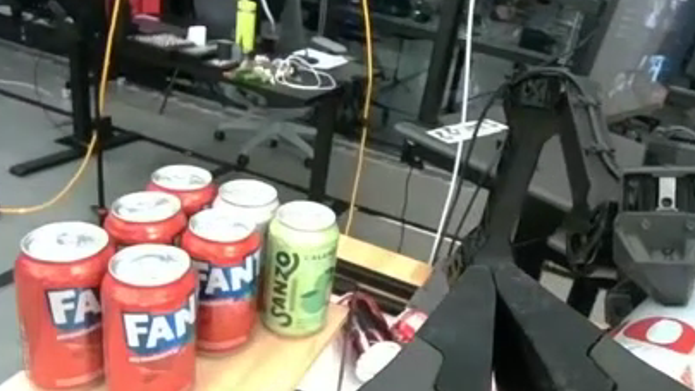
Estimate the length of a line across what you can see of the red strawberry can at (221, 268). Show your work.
True span ≈ 12.7 cm
Edge pixels: (221, 211), (221, 352)
Span in the image = 352 − 211 = 141 px
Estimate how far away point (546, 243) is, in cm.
108.7
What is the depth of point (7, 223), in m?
2.191
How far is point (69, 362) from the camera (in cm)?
41.9
